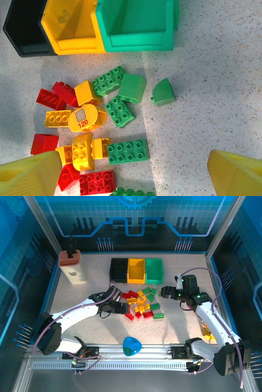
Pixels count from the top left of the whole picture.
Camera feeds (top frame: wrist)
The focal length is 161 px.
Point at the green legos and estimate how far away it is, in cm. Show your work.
Pixel: (118, 111)
Opposite edges: (111, 100), (127, 124)
Span in the image = √((127 − 111)² + (124 − 100)²) = 29 px
True span ≈ 5.0 cm
Distance from the camera = focal length × true span / span in the image = 161 × 5.0 / 29 = 27.8 cm
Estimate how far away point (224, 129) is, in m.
0.224
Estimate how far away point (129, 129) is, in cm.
27.5
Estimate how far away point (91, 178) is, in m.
0.255
